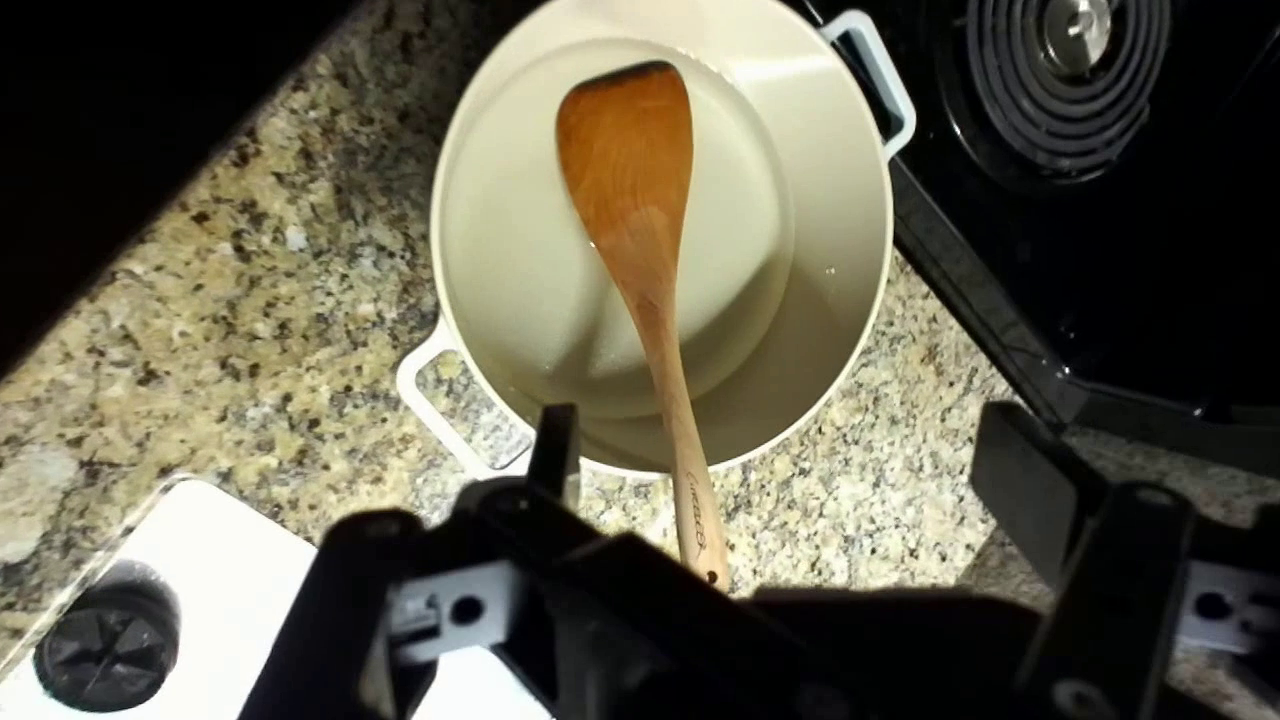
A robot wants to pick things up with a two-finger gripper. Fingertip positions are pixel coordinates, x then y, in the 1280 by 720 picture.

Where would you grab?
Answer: [[605, 292], [686, 303]]

